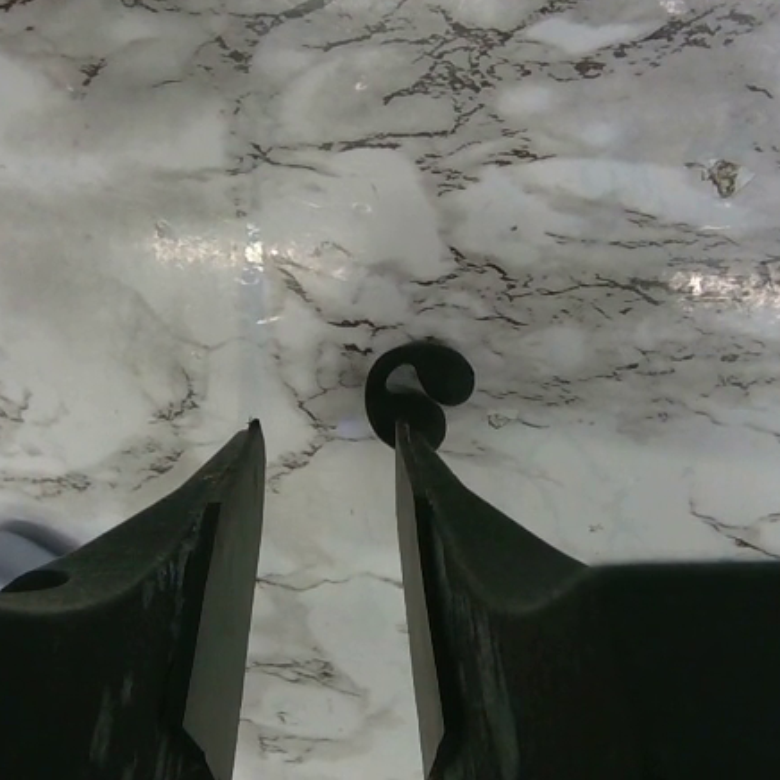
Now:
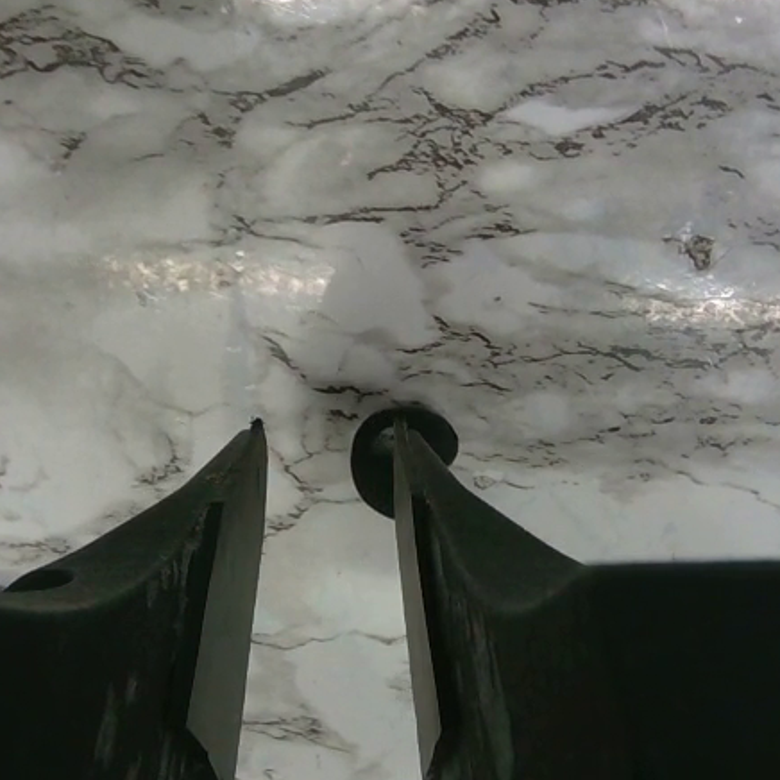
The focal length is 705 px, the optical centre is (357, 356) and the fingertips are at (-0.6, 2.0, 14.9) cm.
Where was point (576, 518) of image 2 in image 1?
[591, 460]
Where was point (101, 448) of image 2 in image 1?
[119, 382]
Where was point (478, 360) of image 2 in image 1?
[493, 293]
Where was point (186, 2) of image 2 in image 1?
out of view
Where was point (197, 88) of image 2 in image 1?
[215, 11]
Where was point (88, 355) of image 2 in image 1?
[107, 287]
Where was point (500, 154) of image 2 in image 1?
[518, 76]
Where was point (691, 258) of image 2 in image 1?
[715, 185]
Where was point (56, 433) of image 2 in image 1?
[76, 367]
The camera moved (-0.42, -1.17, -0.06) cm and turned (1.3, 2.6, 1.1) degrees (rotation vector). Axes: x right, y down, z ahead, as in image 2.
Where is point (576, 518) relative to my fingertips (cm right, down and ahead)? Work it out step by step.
Same point in image 1: (591, 460)
Lens distortion: small
Corrected for the turn = (591, 460) rotated by (-1.3, -2.6, -1.1) degrees = (559, 471)
Disparity in y = 471 - 518 = -47 px
Pixels from centre = 471 - 356 = 115 px
Depth = (focal length * move down - pixels from centre * move ahead) / disparity = (705 * (-1.17) - 115 * (-0.06)) / (-47) = (-824.85 - (-6.9)) / (-47) = -817.95 / (-47) = 17.4 cm
Right of the camera = (x - centre x) * depth / focal length = (576 - 357) * 17.4 / 705 = 5.4 cm
Down from the camera = (y - centre y) * depth / focal length = (518 - 356) * 17.4 / 705 = 4.0 cm
Offset = (right, down, depth) - fingertips = (5.4, 4.0, 17.4) - (-0.6, 2.0, 14.9) = (6.0, 2.0, 2.5) cm
Between the fingers? no
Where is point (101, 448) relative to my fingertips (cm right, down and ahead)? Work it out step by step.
Same point in image 1: (119, 382)
Lens distortion: small
Corrected for the turn = (119, 382) rotated by (-1.3, -2.6, -1.1) degrees = (83, 404)
Disparity in y = 404 - 448 = -44 px
Pixels from centre = 404 - 356 = 48 px
Depth = (focal length * move down - pixels from centre * move ahead) / disparity = (705 * (-1.17) - 48 * (-0.06)) / (-44) = (-824.85 - (-2.88)) / (-44) = -821.97 / (-44) = 18.7 cm
Right of the camera = (x - centre x) * depth / focal length = (101 - 357) * 18.7 / 705 = -6.8 cm
Down from the camera = (y - centre y) * depth / focal length = (448 - 356) * 18.7 / 705 = 2.4 cm
Offset = (right, down, depth) - fingertips = (-6.8, 2.4, 18.7) - (-0.6, 2.0, 14.9) = (-6.2, 0.4, 3.8) cm
Between the fingers? no
